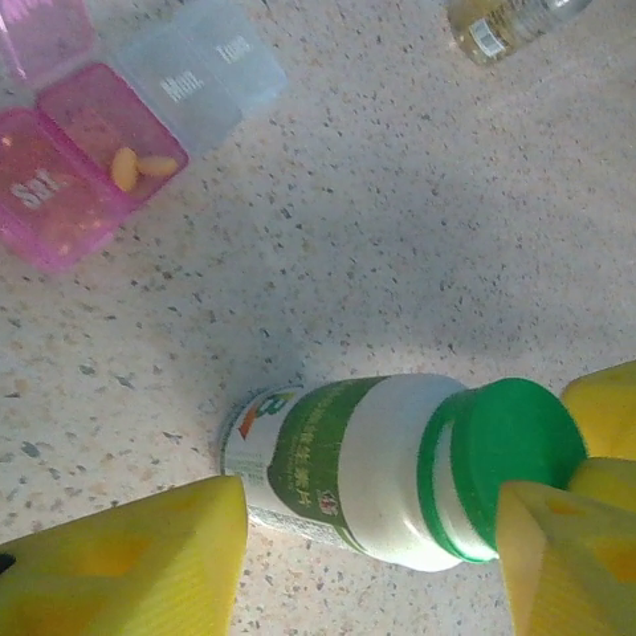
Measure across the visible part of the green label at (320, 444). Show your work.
Physical size ≈ 3.8 cm
Edge pixels: (304, 517), (335, 383)
Size in pixels = √((335 - 304)² + (517 - 383)²) = 138 px
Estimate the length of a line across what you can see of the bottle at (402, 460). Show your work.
Physical size ≈ 4.5 cm
Edge pixels: (396, 563), (407, 376)
Size in pixels = √((407 - 396)² + (563 - 376)²) = 187 px
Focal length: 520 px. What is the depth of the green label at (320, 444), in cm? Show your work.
Distance from the camera = focal length · physical size / size in pixels = 520 · 3.8 / 138 = 14.3 cm
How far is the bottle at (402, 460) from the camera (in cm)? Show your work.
Distance from the camera = focal length · physical size / size in pixels = 520 · 4.5 / 187 = 12.5 cm
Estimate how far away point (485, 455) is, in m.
0.104
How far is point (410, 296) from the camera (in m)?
0.256
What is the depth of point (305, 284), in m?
0.216
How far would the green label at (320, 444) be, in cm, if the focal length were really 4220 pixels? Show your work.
Distance from the camera = focal length · physical size / size in pixels = 4220 · 3.8 / 138 = 116.2 cm
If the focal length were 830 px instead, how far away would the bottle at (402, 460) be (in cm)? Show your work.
Distance from the camera = focal length · physical size / size in pixels = 830 · 4.5 / 187 = 20.0 cm
